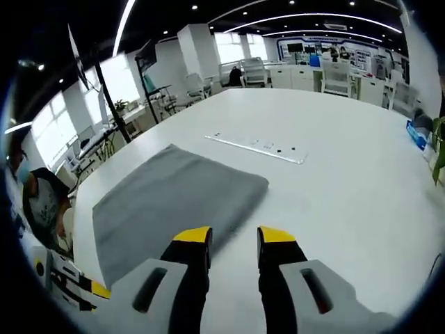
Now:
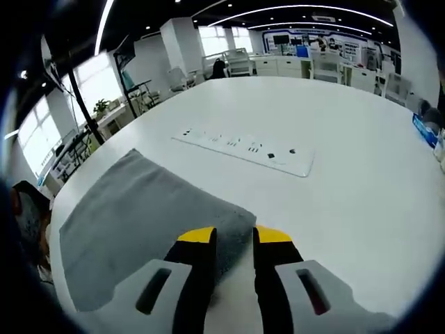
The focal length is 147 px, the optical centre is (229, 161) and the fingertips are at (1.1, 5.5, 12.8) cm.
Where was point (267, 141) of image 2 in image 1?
[278, 140]
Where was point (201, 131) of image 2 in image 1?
[229, 133]
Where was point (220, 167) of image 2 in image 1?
[244, 156]
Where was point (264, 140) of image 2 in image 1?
[276, 140]
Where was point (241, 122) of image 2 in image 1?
[259, 128]
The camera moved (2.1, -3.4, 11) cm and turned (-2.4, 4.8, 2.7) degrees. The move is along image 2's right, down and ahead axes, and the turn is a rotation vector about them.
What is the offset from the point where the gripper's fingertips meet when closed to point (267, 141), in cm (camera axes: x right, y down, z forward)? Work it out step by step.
Match in image 1: (278, 140)
Lens distortion: small
With the camera's turn undone = (278, 140) rotated by (2.4, -4.8, -2.7) degrees = (264, 132)
Parallax in y = 132 - 141 = -9 px, too small to triangulate
Depth ≈ 23.9 cm
Right of the camera ≈ 6.4 cm
Down from the camera ≈ -3.4 cm
Offset = (right, down, depth) - fingertips = (6.4, -3.4, 23.9) - (1.1, 5.5, 12.8) = (5.3, -8.9, 11.1) cm
Between the fingers? no
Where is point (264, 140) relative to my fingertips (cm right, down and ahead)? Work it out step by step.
Match in image 1: (276, 140)
Lens distortion: small
With the camera's turn undone = (276, 140) rotated by (2.4, -4.8, -2.7) degrees = (262, 132)
Parallax in y = 132 - 140 = -8 px, too small to triangulate
Depth ≈ 24.2 cm
Right of the camera ≈ 6.0 cm
Down from the camera ≈ -3.6 cm
Offset = (right, down, depth) - fingertips = (6.0, -3.6, 24.2) - (1.1, 5.5, 12.8) = (4.9, -9.1, 11.4) cm
Between the fingers? no
